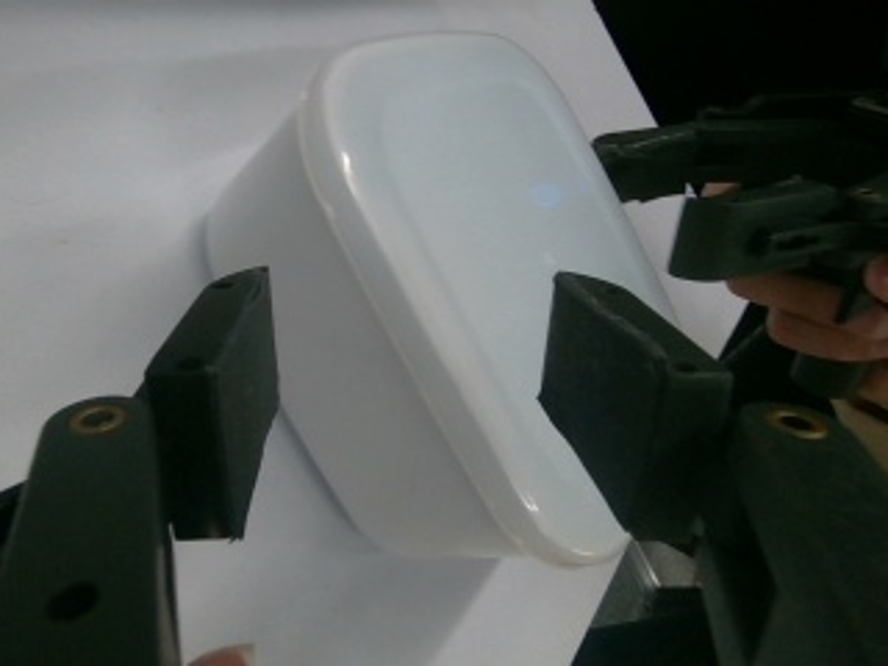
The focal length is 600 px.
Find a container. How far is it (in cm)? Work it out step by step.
Location: (450, 209)
Endpoints: (325, 67), (589, 565)
Apparent span = √((589 - 325)² + (565 - 67)²) = 564 px
Actual span ≈ 11.0 cm
Depth = focal length · actual span / apparent span = 600 · 11.0 / 564 = 11.7 cm
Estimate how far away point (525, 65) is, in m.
0.174
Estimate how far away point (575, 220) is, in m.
0.162
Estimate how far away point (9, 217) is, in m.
0.129
